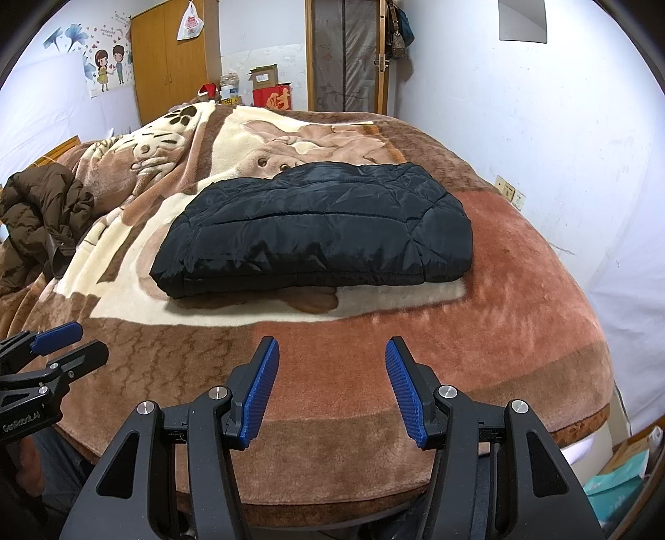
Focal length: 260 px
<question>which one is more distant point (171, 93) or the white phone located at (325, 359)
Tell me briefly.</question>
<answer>I can't answer that: there isn't a white phone in the photo.</answer>
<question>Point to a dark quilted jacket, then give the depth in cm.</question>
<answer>(316, 233), 31.4cm</answer>
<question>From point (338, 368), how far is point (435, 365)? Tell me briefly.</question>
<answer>approx 11.5cm</answer>
